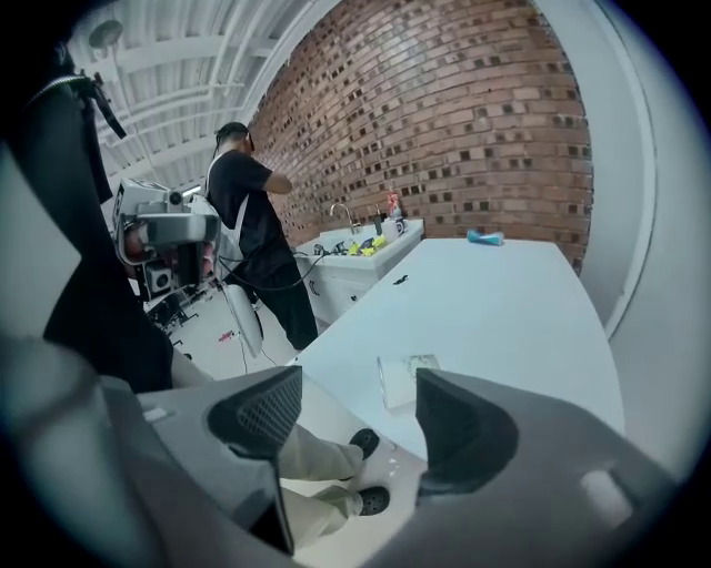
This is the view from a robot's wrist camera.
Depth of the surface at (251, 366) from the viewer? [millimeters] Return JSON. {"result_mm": 1344}
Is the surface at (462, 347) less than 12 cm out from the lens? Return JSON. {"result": false}
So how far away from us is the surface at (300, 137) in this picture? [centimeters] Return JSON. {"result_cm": 109.8}
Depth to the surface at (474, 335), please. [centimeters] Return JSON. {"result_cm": 27.4}
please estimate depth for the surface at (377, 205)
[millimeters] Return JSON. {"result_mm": 1043}
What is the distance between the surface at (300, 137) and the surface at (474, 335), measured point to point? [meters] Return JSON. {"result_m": 1.696}
